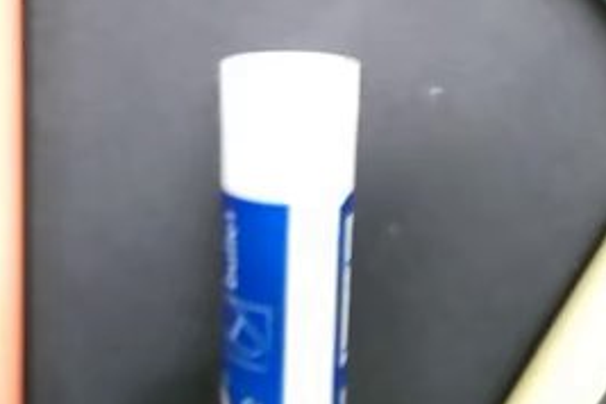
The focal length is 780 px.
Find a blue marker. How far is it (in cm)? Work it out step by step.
Location: (287, 278)
Edge pixels: (223, 346), (346, 346)
Size in the image = 346 − 223 = 123 px
Physical size ≈ 1.6 cm
Depth = focal length × physical size / size in the image = 780 × 1.6 / 123 = 10.1 cm
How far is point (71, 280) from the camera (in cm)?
12.5
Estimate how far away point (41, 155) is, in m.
0.122
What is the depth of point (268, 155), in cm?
9.7
